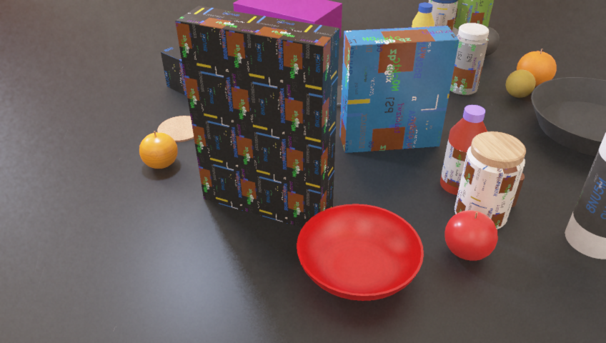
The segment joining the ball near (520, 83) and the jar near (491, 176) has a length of 42 cm.
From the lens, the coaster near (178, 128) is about 101 cm away.
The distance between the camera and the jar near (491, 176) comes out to 72 cm.
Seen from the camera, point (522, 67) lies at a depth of 111 cm.
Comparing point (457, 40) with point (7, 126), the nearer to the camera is point (457, 40).
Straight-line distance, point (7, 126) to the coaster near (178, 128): 34 cm.
